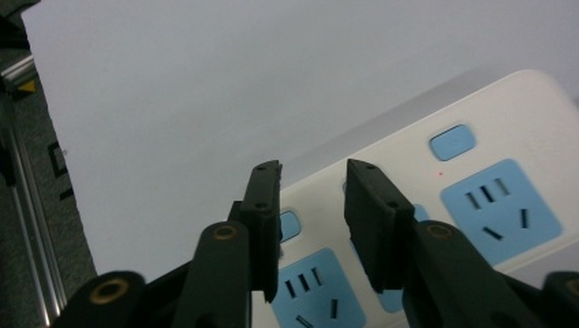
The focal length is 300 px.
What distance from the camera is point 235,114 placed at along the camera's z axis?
0.180 m

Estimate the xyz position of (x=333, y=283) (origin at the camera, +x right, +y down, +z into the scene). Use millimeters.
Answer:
(19, 50, 124)

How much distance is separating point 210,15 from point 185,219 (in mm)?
133

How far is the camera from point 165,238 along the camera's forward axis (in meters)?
0.172

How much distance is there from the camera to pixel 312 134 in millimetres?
169

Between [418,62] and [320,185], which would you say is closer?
[320,185]

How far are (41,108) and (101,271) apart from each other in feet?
4.221

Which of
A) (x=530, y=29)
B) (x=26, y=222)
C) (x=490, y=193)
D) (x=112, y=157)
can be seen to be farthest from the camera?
(x=26, y=222)

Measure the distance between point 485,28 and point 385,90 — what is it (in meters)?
0.065

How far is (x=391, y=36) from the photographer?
172 millimetres

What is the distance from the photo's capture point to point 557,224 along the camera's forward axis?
11.4 cm

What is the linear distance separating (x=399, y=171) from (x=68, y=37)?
24.4cm

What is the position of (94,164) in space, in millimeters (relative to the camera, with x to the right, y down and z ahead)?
(-126, 0, 190)

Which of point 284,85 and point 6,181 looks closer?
point 284,85

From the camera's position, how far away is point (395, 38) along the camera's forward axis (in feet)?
0.563

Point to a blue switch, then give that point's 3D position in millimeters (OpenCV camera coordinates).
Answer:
(452, 141), at (70, -10, 127)

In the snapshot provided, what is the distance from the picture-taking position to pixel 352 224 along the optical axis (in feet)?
0.314

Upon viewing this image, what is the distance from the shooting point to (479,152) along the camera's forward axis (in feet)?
0.408
